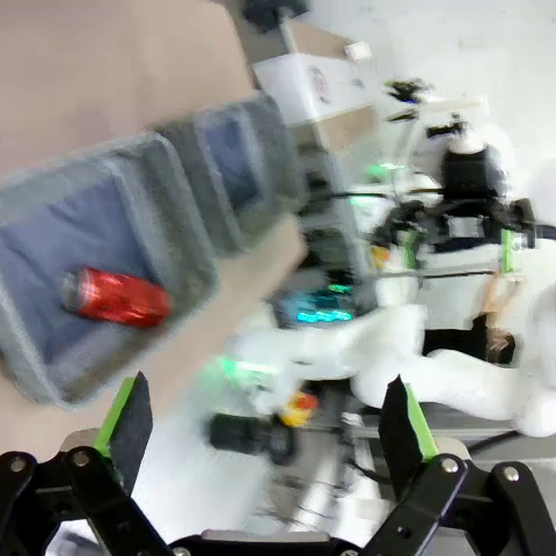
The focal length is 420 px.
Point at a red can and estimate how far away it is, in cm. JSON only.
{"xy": [96, 294], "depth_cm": 48.2}
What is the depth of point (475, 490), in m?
0.09
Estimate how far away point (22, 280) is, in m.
0.46
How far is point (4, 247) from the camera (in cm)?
43.8
